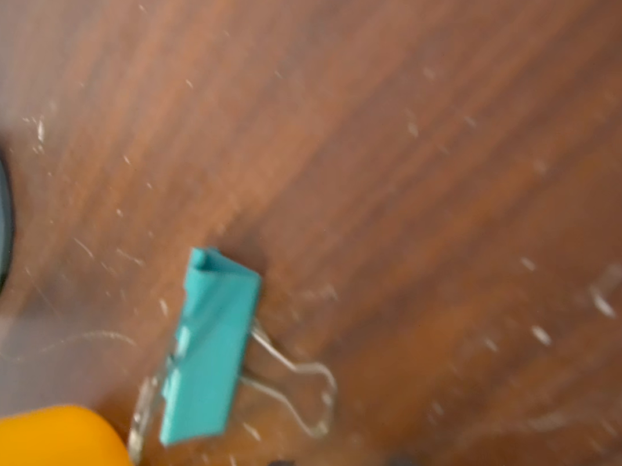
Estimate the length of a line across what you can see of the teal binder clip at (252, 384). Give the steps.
Actual span ≈ 5.1 cm
Edge pixels: (169, 354), (333, 415)
Apparent span = √((333 − 169)² + (415 − 354)²) = 175 px
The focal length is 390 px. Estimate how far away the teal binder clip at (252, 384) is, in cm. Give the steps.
Distance from the camera = focal length × actual span / apparent span = 390 × 5.1 / 175 = 11.4 cm
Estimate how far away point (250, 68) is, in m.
0.124
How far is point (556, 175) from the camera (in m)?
0.082
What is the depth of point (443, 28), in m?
0.093
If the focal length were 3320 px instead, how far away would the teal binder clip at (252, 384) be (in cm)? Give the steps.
Distance from the camera = focal length × actual span / apparent span = 3320 × 5.1 / 175 = 96.8 cm
